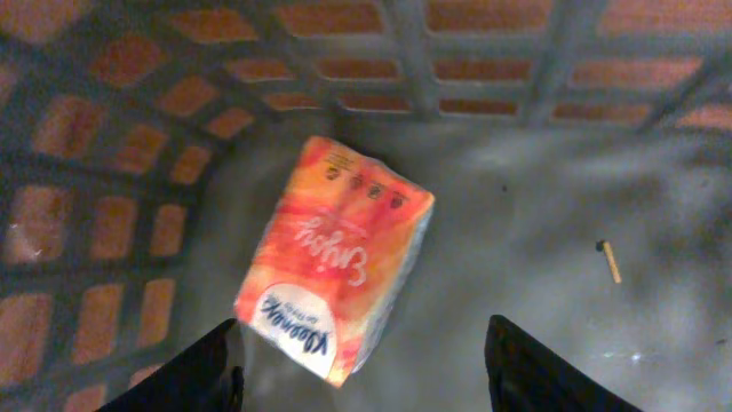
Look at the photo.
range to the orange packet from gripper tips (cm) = 4.0
